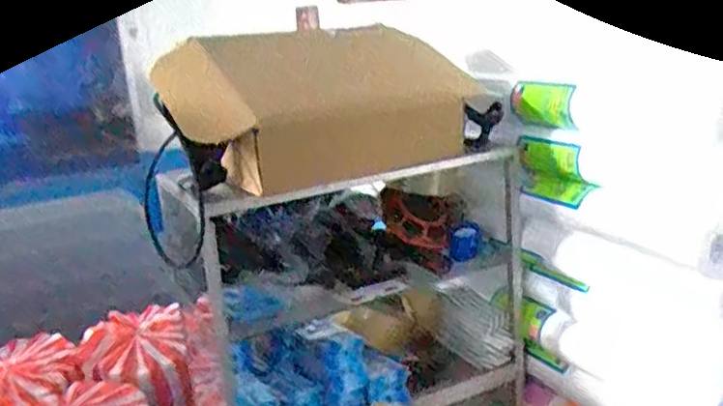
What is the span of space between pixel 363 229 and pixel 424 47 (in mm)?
243

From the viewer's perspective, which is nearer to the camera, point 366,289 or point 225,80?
point 225,80

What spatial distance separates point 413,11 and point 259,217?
1.797 feet

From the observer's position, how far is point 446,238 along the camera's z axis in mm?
918

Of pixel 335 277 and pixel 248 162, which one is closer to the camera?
pixel 248 162

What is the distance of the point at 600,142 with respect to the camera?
0.757m

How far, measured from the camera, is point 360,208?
0.838m

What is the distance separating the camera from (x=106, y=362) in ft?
4.842

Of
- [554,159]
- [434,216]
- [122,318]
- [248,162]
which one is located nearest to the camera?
[248,162]

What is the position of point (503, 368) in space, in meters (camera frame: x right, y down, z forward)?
(0.192, 0.225, 0.914)

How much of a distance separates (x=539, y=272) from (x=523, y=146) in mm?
163

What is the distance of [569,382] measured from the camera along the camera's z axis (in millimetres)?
871

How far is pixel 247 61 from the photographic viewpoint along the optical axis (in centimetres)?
74.7

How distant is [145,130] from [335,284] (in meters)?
1.388

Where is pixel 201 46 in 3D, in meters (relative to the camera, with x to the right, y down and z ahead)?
(-0.169, -0.165, 0.711)

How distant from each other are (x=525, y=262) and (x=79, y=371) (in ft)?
3.348

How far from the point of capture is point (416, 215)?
2.923 ft

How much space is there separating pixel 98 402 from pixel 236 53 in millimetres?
819

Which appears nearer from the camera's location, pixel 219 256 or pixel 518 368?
pixel 219 256

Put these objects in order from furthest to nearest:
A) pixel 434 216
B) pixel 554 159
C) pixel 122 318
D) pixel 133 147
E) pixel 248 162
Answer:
pixel 133 147, pixel 122 318, pixel 434 216, pixel 554 159, pixel 248 162

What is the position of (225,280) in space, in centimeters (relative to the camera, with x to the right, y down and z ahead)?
(-14.6, 8.4, 72.3)

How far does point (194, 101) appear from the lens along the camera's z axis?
2.239 feet

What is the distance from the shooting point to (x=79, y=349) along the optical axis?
4.718 ft
